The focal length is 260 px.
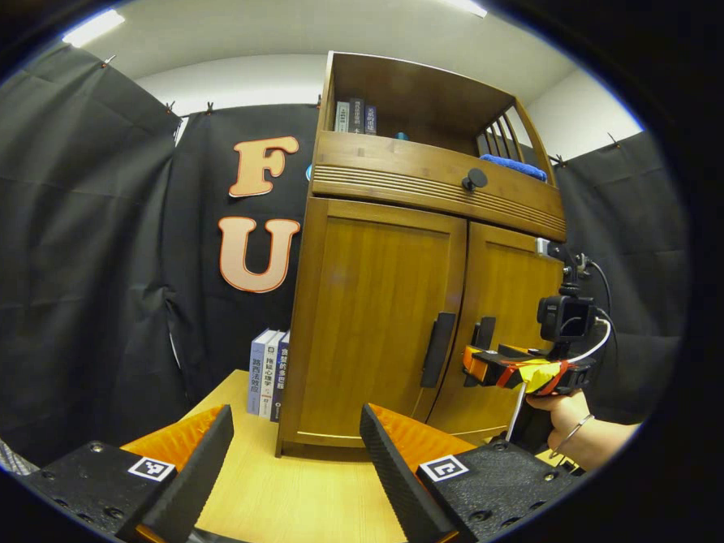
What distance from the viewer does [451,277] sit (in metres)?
0.41

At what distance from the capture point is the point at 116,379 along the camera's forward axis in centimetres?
48.4

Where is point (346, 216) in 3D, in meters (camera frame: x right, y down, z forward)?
(-0.021, -0.096, 0.389)

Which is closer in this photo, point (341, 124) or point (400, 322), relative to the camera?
point (400, 322)

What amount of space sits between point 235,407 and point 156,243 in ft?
2.33

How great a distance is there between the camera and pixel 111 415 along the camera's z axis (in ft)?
1.34

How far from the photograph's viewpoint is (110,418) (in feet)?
1.31

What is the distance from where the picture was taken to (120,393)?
48.4 cm

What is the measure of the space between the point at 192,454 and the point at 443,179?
49.3 centimetres

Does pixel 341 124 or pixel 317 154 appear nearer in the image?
pixel 317 154

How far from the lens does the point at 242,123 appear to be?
0.87m

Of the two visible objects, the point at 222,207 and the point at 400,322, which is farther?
the point at 222,207

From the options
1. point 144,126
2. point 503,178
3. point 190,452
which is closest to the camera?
point 190,452

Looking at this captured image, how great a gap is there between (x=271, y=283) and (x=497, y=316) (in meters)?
0.74

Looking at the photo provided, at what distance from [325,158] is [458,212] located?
244 mm

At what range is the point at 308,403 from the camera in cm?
38.3

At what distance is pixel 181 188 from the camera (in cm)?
80.3

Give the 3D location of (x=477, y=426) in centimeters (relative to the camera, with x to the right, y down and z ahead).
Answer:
(26.8, 34.9, 41.1)

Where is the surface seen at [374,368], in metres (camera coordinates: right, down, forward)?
(0.027, 0.179, 0.399)

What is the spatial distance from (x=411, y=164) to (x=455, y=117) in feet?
1.76

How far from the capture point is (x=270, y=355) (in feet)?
1.84

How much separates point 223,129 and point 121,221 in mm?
645

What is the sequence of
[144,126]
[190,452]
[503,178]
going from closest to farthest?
[190,452], [503,178], [144,126]
